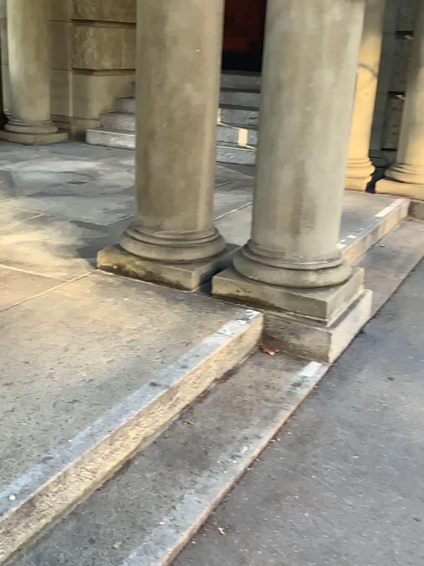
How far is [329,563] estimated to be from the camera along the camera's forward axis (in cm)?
203

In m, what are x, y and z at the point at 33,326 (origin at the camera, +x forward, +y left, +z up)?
(2.92, 0.74, -0.18)

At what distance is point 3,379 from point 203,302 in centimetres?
111

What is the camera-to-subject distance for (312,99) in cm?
304

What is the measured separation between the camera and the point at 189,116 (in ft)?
11.1

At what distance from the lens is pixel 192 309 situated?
3.22m

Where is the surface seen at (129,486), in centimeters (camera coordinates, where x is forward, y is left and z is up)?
(221, 26, -63)

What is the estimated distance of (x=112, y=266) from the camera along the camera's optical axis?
3537 mm

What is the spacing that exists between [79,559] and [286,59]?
2.15 metres

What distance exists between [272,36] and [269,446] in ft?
5.65

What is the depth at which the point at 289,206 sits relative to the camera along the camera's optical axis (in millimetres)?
3216

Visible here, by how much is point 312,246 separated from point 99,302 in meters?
1.01

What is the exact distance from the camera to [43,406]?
2.32 m

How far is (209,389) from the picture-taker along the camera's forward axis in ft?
9.29

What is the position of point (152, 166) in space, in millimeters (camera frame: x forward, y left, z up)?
(3458, 290, 573)

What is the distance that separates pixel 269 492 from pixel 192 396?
565mm

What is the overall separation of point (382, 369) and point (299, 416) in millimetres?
611

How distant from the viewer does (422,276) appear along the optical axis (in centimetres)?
436
